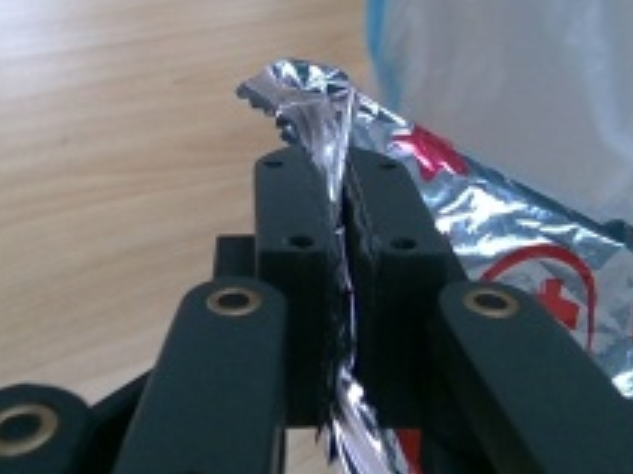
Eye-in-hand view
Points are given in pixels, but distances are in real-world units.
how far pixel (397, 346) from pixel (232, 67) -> Around 36.1 cm, point to point.
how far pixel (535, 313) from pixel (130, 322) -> Around 23.5 cm, point to point.
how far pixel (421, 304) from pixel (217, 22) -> Around 40.3 cm, point to point.
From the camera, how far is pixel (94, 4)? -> 42.2 cm.
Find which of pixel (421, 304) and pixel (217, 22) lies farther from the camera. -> Pixel (217, 22) is the more distant one.
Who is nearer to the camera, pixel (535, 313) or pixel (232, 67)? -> Pretty sure it's pixel (535, 313).
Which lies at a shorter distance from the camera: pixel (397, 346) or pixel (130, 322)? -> Looks like pixel (397, 346).
